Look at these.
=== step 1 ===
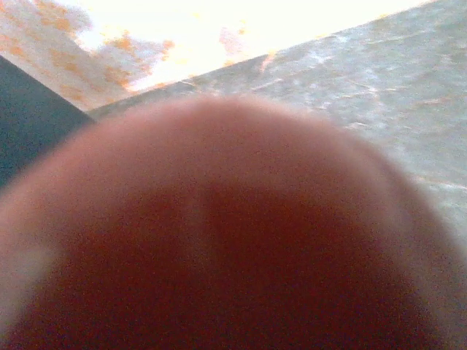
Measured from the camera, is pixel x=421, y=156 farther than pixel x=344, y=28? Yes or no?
No.

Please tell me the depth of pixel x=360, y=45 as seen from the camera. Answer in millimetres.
About 326 mm.

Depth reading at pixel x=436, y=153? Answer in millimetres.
About 234 mm.

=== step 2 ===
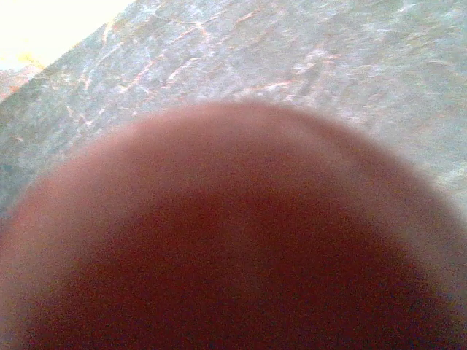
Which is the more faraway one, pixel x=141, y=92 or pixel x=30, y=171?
Pixel x=30, y=171.

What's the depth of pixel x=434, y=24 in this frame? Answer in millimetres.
About 184 mm.

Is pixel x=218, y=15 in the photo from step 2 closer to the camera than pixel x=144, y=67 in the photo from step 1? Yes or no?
Yes.

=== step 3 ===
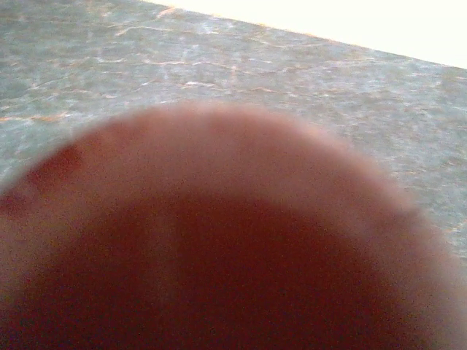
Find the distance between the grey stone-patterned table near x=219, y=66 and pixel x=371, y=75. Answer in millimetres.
About 203 mm.

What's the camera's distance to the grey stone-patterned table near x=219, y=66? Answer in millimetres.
About 365 mm.

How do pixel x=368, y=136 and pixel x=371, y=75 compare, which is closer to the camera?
Pixel x=368, y=136.

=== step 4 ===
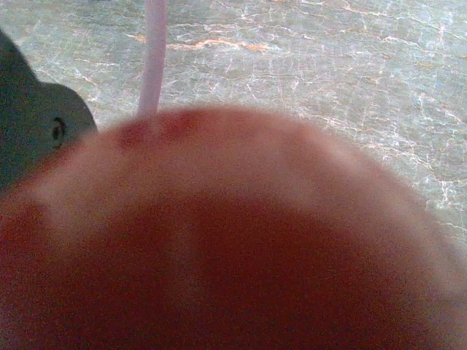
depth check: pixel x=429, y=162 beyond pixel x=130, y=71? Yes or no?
No.

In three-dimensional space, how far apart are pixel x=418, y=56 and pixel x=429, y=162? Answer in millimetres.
About 132 mm.

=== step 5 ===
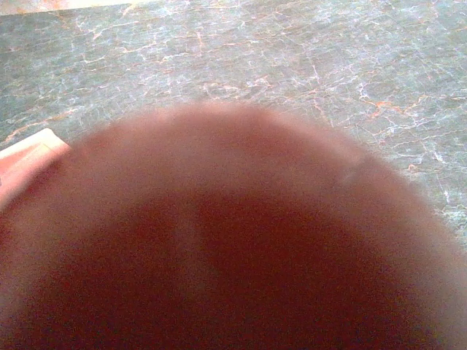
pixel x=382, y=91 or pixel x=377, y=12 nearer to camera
Pixel x=382, y=91.

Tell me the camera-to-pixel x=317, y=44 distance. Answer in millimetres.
About 377 mm.

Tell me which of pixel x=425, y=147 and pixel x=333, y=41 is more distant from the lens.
Pixel x=333, y=41.

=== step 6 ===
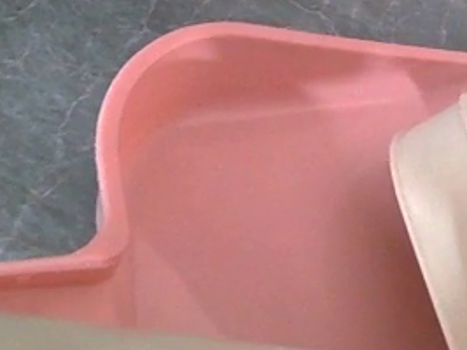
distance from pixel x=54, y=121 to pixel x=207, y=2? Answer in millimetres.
About 58 mm.

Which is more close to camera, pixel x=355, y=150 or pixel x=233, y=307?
Pixel x=233, y=307.

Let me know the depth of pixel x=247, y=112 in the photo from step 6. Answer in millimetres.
About 183 mm.

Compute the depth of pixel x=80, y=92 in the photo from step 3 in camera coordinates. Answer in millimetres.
About 325 mm.

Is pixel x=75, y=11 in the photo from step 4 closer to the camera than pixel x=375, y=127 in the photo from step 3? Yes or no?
No.

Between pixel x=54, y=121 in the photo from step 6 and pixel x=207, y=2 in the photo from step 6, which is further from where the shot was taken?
Pixel x=207, y=2 in the photo from step 6.

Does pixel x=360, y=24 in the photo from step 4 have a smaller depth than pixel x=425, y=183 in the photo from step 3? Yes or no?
No.

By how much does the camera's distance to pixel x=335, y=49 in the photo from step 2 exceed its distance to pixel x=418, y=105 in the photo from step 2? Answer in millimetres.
About 36 mm.

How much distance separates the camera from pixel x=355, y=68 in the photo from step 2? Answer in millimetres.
About 200 mm.

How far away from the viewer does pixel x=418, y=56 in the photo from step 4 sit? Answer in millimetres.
About 313 mm.

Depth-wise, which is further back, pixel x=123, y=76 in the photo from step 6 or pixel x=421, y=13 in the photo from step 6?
Pixel x=421, y=13 in the photo from step 6.

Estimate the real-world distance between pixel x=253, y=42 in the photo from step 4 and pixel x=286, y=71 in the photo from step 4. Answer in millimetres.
About 59 mm.

